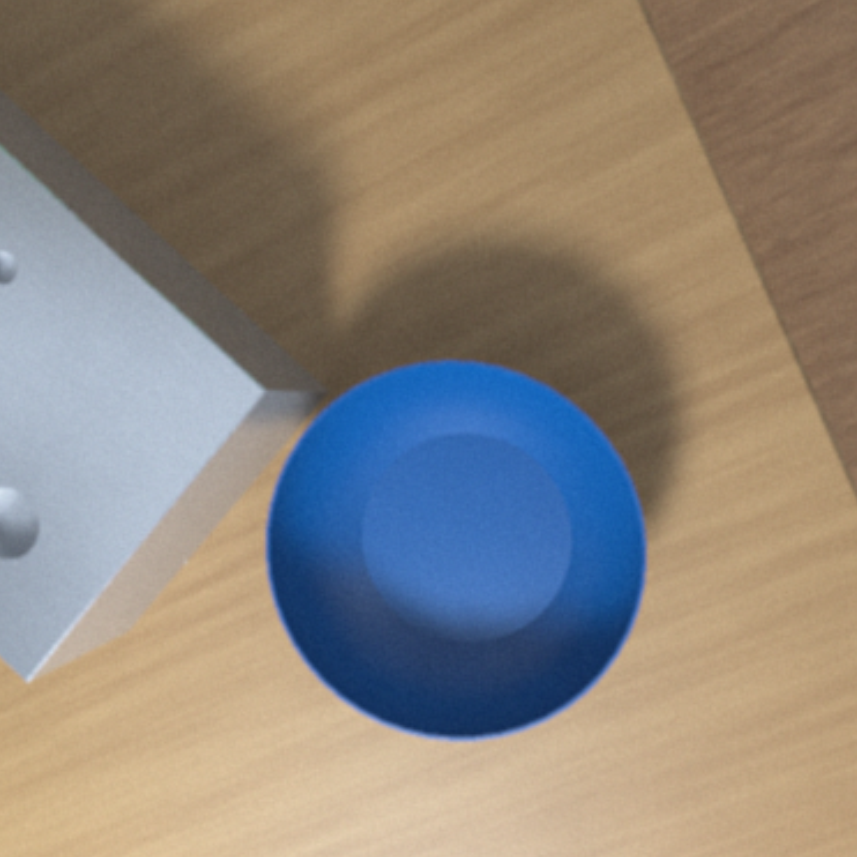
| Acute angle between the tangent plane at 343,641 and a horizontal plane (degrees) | 56 |
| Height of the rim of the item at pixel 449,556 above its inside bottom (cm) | 3.4 |
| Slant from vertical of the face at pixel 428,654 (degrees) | 51 |
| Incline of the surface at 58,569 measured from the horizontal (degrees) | 0 |
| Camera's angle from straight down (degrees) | 10 |
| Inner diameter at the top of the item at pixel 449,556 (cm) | 11.5 |
